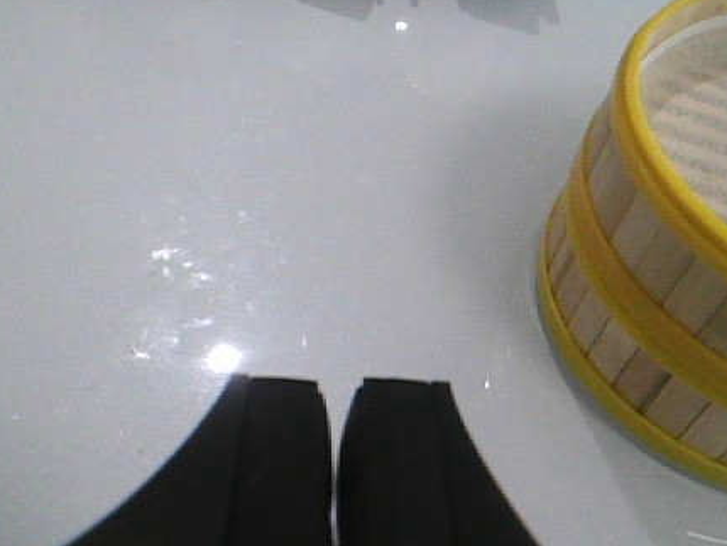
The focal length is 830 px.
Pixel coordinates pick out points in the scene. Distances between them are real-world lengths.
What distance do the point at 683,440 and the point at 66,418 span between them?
27.6 cm

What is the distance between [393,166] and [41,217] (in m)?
0.199

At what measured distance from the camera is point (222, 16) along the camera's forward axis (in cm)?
55.5

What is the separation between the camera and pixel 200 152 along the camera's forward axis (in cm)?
47.8

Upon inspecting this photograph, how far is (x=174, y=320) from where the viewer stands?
16.10 inches

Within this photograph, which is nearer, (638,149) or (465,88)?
(638,149)

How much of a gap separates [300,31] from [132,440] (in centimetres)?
30.6

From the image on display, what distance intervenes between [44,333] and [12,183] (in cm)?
10.2

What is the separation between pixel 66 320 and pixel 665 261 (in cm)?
27.4

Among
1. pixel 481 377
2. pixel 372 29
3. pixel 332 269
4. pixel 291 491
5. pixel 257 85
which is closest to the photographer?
pixel 291 491

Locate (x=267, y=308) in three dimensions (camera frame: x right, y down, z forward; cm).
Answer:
(-4.9, 1.8, 41.9)

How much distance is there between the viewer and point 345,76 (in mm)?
532

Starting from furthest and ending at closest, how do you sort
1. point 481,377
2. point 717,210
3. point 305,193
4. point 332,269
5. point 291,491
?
point 305,193
point 332,269
point 481,377
point 717,210
point 291,491

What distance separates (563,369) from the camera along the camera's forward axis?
1.368ft

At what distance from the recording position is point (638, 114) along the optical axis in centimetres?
34.0

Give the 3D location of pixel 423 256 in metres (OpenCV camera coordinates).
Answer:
(0.033, -0.009, 0.450)

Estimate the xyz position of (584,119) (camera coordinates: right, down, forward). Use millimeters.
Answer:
(140, -98, 530)

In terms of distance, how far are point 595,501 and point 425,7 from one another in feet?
1.179

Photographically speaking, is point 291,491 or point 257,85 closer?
point 291,491

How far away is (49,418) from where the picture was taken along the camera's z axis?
371 millimetres

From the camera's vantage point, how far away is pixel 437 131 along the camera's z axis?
510 millimetres

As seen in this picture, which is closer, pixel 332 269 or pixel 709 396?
pixel 709 396

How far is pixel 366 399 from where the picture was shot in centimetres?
11.0
